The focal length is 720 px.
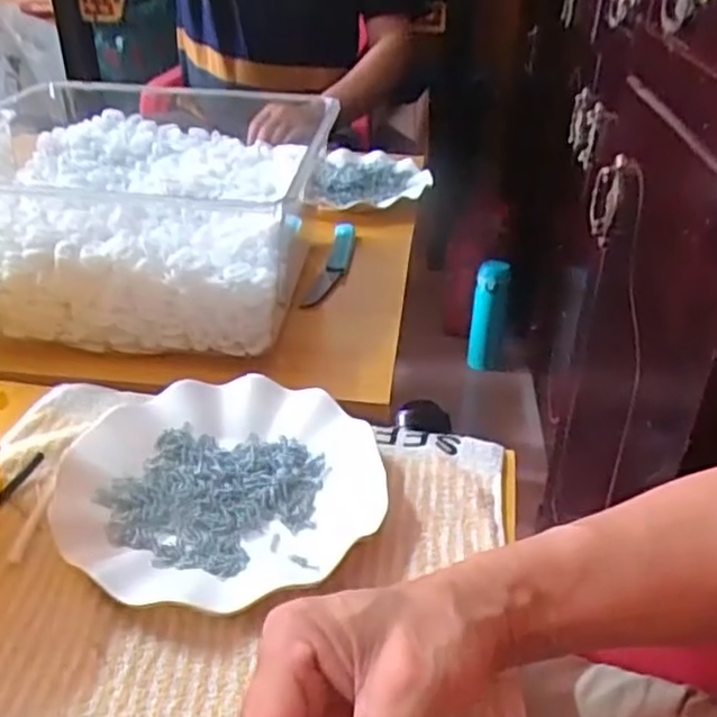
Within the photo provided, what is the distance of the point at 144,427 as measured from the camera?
46.3cm

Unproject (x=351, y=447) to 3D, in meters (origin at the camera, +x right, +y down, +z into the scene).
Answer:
(-0.005, 0.056, 0.451)

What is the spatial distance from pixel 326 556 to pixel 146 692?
10.4cm

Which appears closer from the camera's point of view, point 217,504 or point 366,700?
point 366,700

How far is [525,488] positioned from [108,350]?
831 millimetres

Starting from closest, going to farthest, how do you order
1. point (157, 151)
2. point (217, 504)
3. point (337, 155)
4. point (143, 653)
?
point (143, 653) < point (217, 504) < point (157, 151) < point (337, 155)

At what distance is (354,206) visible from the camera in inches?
32.86

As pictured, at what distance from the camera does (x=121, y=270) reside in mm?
511

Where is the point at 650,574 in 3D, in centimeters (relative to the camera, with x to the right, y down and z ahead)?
(13.4, 9.9, 33.2)

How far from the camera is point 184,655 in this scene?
346 millimetres

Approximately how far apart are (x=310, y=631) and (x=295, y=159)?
47.7 centimetres

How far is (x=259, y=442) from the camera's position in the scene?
0.47 meters

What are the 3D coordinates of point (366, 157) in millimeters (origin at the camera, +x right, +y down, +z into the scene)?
(11, -263, 949)

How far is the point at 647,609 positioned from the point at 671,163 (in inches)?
20.65

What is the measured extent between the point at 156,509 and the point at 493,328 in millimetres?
1115

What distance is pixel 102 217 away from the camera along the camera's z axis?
1.775ft

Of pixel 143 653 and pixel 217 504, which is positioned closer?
pixel 143 653

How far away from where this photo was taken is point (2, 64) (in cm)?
183.1

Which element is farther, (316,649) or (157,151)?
(157,151)

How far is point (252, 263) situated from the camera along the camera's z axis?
1.725ft

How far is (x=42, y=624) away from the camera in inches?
14.26

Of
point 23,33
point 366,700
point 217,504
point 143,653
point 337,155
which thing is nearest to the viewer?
point 366,700

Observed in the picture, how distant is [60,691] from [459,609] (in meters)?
0.19
